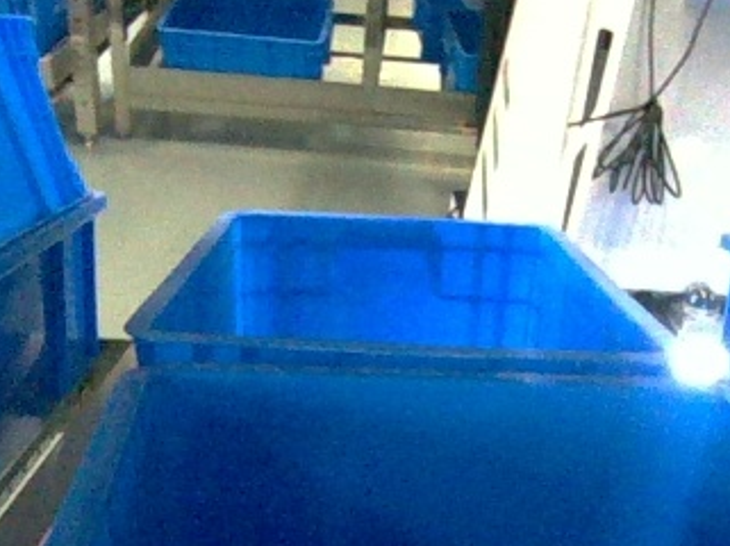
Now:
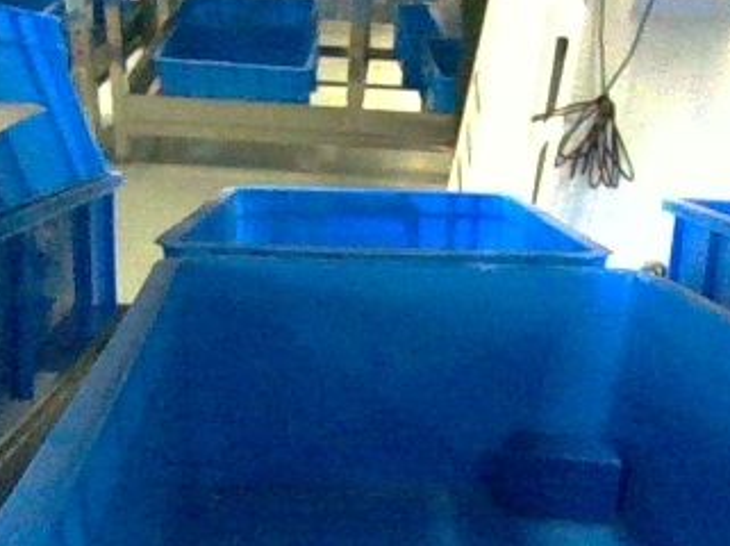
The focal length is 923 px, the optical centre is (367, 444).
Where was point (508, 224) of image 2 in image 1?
[544, 265]
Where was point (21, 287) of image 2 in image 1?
out of view
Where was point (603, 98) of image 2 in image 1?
[651, 104]
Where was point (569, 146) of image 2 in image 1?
[610, 157]
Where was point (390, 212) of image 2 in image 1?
[409, 243]
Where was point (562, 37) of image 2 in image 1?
[606, 30]
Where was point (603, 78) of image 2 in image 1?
[652, 81]
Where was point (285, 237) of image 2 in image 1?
[289, 270]
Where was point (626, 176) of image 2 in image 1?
[672, 192]
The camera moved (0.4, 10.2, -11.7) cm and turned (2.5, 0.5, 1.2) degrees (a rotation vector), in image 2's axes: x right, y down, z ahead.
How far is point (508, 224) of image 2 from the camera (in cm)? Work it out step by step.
In image 1: (544, 265)
Lens distortion: small
With the camera's turn undone = (544, 265) rotated by (-2.5, -0.5, -1.2) degrees = (531, 303)
Disparity in y = 303 - 224 = 79 px
Pixels from centre = 303 - 444 = -141 px
Depth = (focal length × move down - pixels from centre × move ahead) / disparity = (923 × 10.2 - (-141) × (-11.7)) / 79 = (9414.6 - 1649.7) / 79 = 7764.9 / 79 = 98.3 cm
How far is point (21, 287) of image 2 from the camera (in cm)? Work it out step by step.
In image 1: out of view, so can't triangulate
Estimated depth ≈ 71.3 cm
